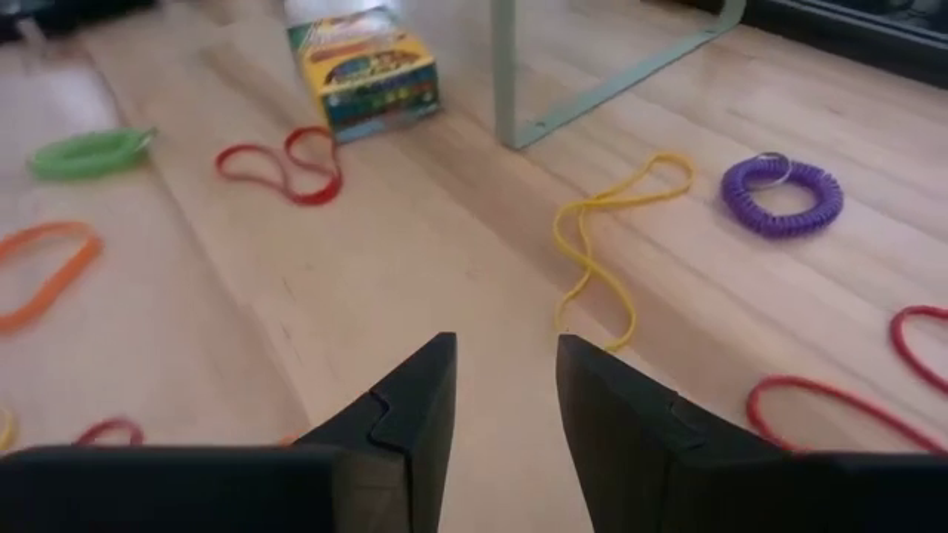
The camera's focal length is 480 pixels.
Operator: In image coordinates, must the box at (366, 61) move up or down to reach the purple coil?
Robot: Down.
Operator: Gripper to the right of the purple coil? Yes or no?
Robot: No.
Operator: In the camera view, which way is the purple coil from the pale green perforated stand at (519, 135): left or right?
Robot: Right.
